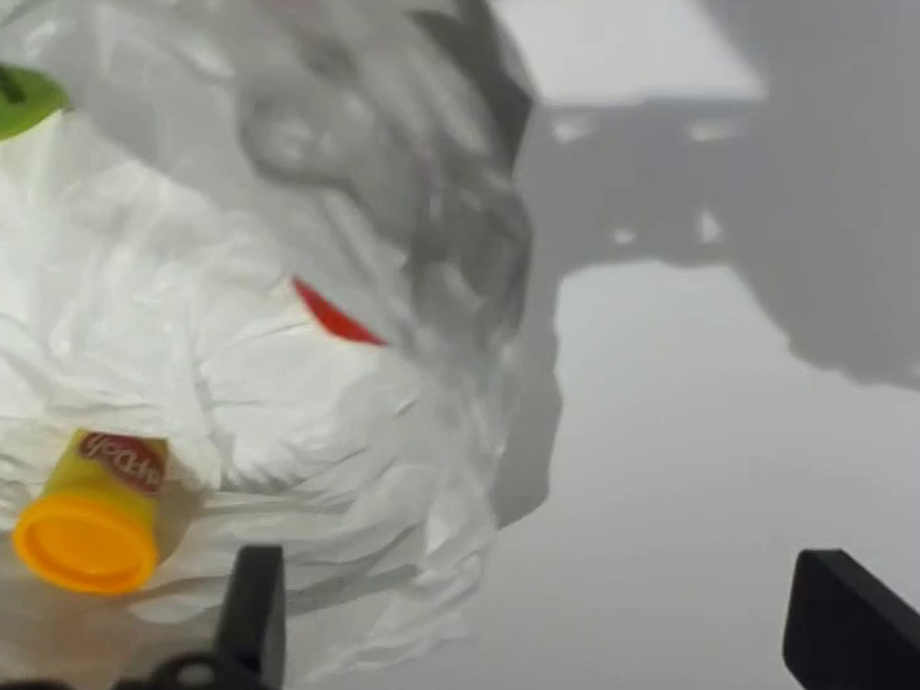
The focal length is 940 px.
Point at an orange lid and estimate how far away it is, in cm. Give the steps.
Position in the image: (85, 546)
Edges: (17, 523), (154, 571)
Span in pixels = √((154 − 17)² + (571 − 523)²) = 145 px
Physical span ≈ 5.2 cm
Distance from the camera = focal length × physical span ÷ span in pixels = 940 × 5.2 ÷ 145 = 33.7 cm
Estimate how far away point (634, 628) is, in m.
0.441
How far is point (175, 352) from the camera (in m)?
0.336
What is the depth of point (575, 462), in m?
0.365
